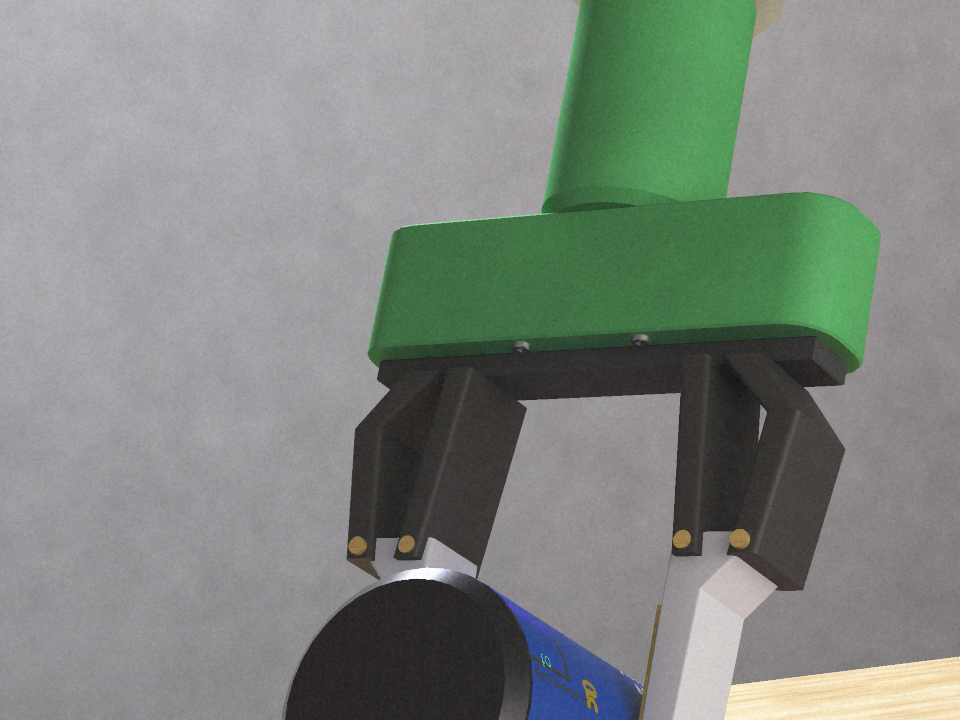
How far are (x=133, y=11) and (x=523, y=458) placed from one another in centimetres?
64.6

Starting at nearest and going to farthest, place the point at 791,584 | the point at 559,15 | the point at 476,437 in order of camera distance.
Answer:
the point at 791,584, the point at 476,437, the point at 559,15

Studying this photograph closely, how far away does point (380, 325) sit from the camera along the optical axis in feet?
2.663

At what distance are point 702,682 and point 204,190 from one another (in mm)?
2503

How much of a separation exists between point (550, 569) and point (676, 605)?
2703mm

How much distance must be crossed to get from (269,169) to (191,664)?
527 mm

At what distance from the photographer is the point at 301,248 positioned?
128.09 inches

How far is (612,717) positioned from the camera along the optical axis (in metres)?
0.723

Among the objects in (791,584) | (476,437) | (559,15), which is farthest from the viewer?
(559,15)

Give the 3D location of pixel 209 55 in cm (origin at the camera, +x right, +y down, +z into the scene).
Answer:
(-27.0, -30.4, 317.4)

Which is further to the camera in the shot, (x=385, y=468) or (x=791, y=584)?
(x=385, y=468)

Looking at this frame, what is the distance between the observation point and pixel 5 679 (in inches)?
128.07

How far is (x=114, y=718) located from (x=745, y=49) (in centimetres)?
257.2

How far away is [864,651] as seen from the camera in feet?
11.783

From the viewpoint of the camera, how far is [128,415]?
127.25 inches

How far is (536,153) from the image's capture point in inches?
130.59

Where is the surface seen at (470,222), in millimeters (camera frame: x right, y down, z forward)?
(-2, -35, 808)

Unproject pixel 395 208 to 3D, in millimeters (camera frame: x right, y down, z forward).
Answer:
(-87, -156, 3278)

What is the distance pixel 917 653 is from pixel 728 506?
291.2cm

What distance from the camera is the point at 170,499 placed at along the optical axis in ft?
10.723

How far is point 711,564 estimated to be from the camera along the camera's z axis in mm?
735

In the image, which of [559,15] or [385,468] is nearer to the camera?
[385,468]

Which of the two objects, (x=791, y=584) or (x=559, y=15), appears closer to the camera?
(x=791, y=584)
